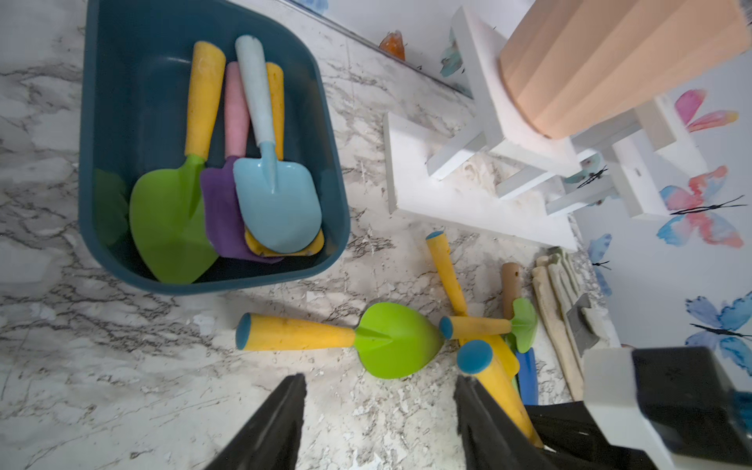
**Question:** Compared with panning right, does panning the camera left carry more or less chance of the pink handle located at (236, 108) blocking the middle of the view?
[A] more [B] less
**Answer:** [A]

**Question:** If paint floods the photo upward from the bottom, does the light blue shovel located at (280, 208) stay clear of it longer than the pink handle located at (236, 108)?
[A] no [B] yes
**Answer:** [A]

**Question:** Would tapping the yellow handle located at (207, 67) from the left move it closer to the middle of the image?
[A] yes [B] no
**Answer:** [A]

